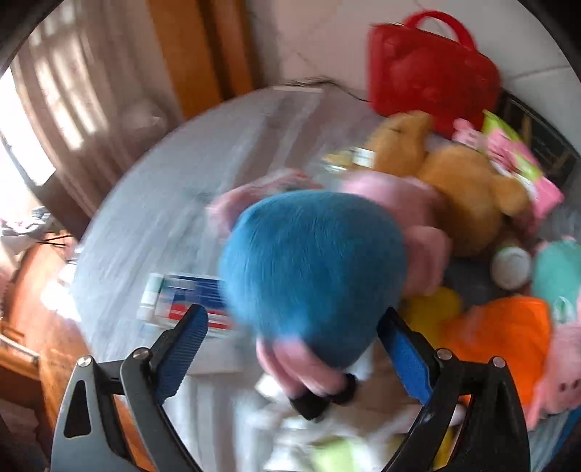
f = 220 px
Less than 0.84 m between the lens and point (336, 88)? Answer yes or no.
yes
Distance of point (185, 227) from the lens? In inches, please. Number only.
12.0
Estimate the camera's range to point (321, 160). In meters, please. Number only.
0.352
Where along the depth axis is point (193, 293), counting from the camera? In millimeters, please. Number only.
209
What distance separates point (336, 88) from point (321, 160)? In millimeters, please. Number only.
395
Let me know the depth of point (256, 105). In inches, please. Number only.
20.6
